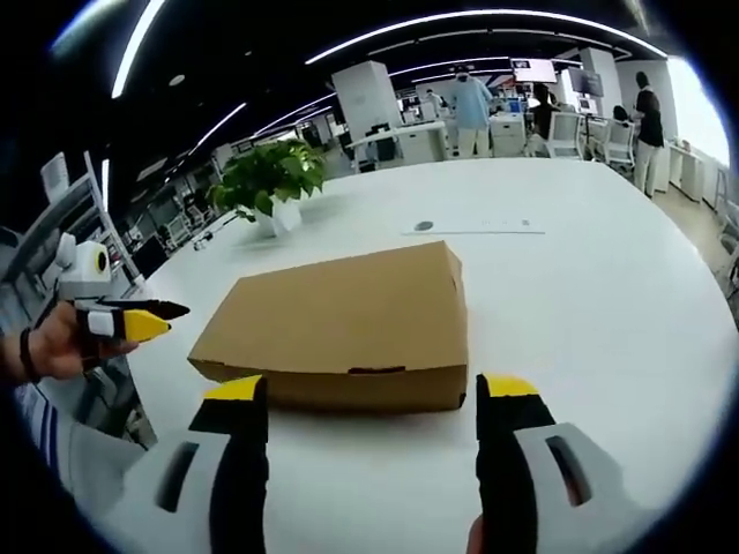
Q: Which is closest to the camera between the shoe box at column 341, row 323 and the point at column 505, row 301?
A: It looks like the shoe box at column 341, row 323 is nearer.
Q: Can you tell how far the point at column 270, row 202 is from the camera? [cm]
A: The point at column 270, row 202 sits about 56.7 centimetres away.
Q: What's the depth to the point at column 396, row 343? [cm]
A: I'd say 16.6 centimetres.
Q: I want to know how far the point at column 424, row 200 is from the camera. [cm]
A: 61.7 centimetres from the camera.
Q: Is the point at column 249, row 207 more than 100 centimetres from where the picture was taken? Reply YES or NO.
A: NO.
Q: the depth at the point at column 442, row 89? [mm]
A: Somewhere near 4288 millimetres.
